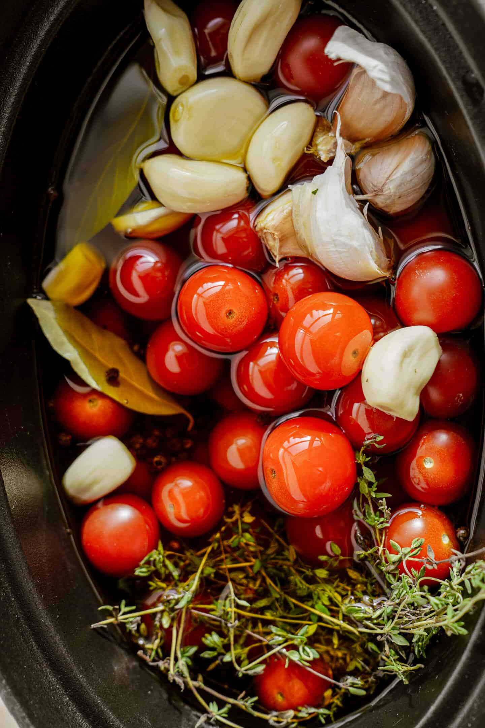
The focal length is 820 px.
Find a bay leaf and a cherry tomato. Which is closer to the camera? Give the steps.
Bay leaf: pixel (102, 358), depth: about 25.7 cm
Cherry tomato: pixel (326, 340), depth: about 21.8 cm
Depths: 21.8 < 25.7
Closer: cherry tomato
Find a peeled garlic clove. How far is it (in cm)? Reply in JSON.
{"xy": [195, 183], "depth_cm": 23.7}
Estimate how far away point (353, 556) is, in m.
0.243
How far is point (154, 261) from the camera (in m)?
0.248
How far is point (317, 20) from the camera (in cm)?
23.6
